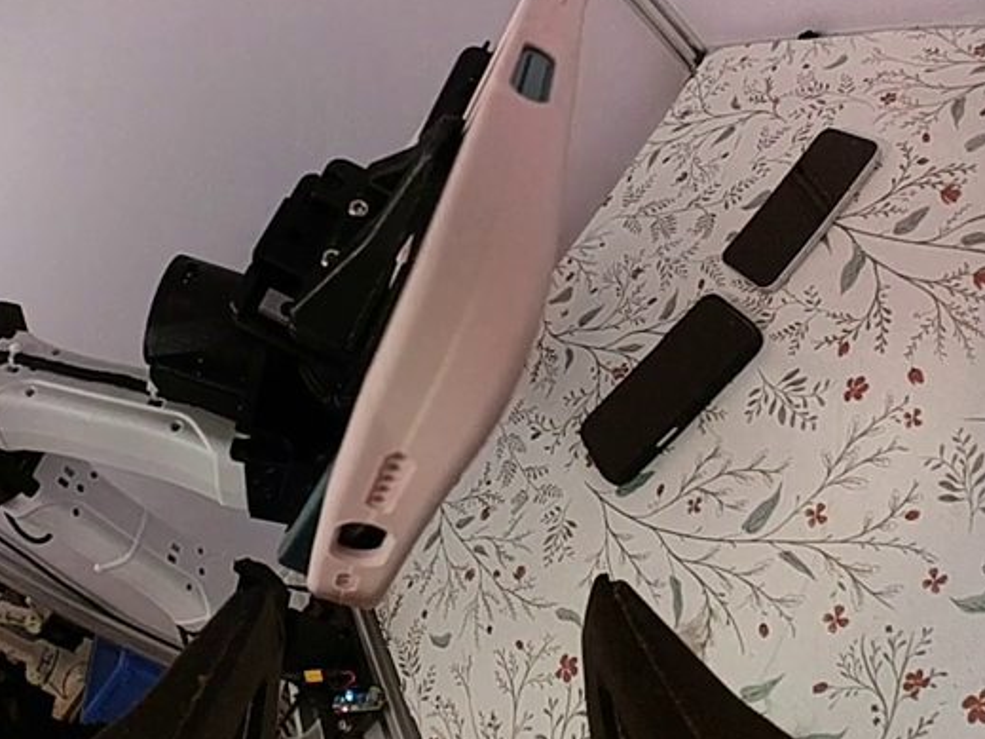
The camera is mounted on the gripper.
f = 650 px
Prompt: how far ahead of the gripper tips is the phone at (706, 348) along its axis
Report lengths in centimeters. Tell me briefly.
Response: 30.4 cm from the fingertips.

Prompt: Could you tell me how far to the left or right the phone at (706, 348) is from the fingers in centimeters? Tell me briefly.
Response: Probably 20.2 cm right.

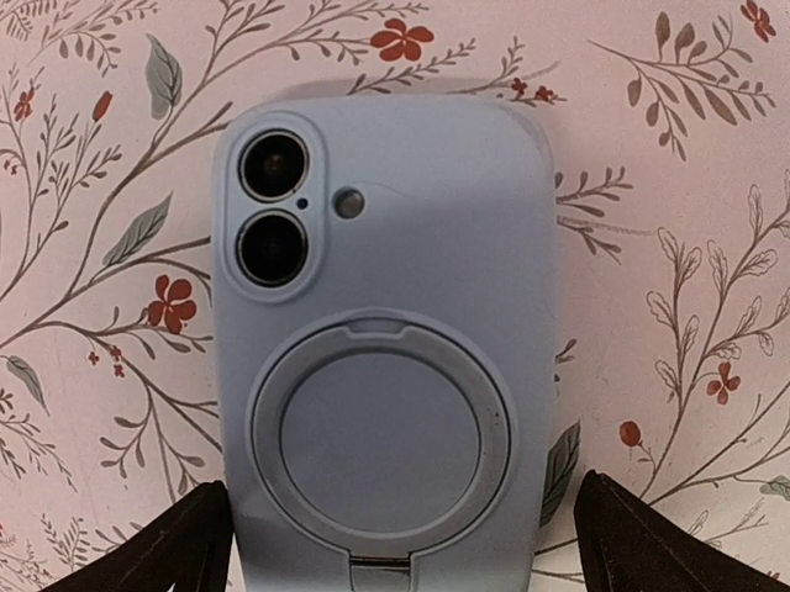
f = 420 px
Prompt: how far ahead of the gripper tips is the phone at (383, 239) along its axis
Report lengths in centimeters. Tell me briefly.
Response: 1.8 cm from the fingertips.

Prompt: Could you tell me how far to the left or right the phone is from the fingers in centimeters? Tell me briefly.
Response: Probably 0.4 cm left.

